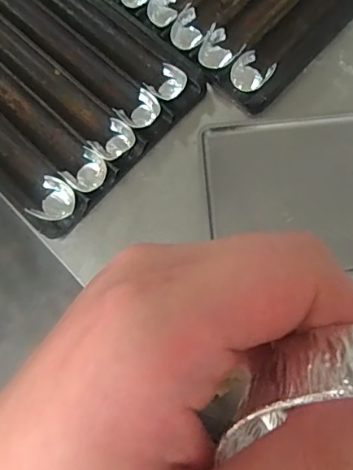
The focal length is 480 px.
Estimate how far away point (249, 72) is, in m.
0.859
